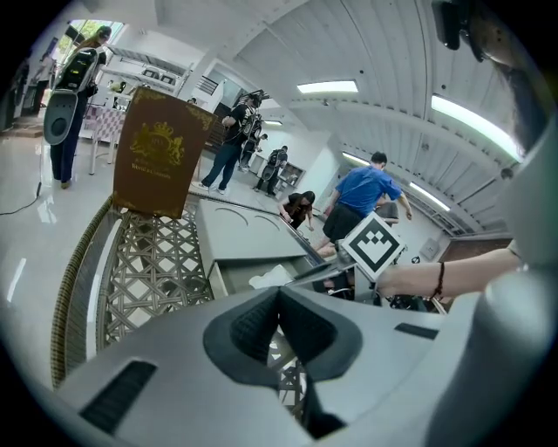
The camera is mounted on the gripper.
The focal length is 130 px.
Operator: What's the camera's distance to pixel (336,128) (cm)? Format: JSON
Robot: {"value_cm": 317.2}
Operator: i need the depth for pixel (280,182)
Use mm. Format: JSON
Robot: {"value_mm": 4246}
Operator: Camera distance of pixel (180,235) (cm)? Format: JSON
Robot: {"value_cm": 23.5}
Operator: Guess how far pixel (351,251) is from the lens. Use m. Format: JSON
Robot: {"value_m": 0.152}
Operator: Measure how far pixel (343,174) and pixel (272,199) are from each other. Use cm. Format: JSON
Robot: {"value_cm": 305.5}
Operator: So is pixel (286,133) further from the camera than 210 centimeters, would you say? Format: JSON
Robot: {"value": true}
